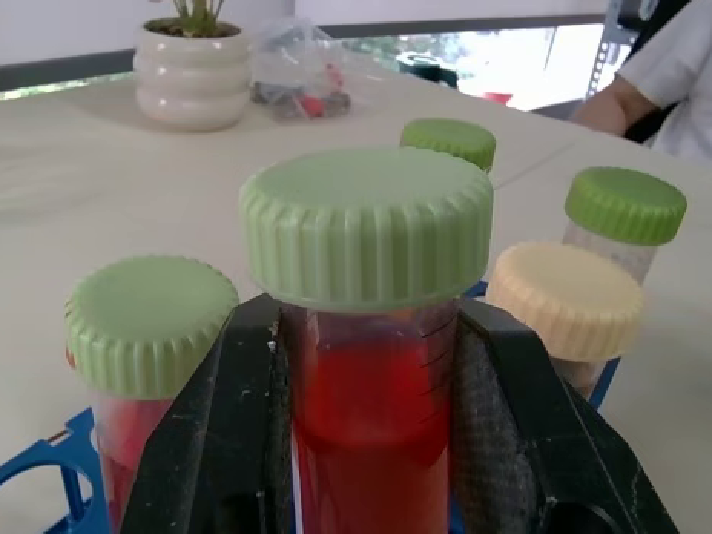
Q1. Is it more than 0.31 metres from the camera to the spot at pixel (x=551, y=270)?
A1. no

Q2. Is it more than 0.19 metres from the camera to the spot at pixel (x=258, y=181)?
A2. no

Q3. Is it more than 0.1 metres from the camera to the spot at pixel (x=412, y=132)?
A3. yes

